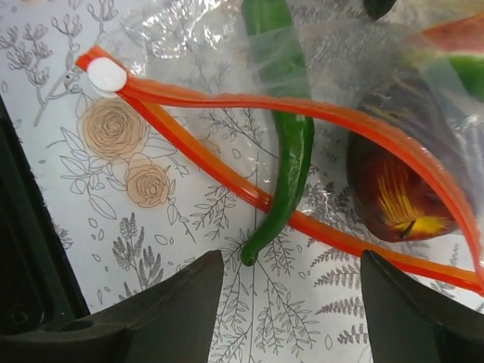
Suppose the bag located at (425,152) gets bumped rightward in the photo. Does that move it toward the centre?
no
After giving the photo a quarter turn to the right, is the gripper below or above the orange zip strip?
below
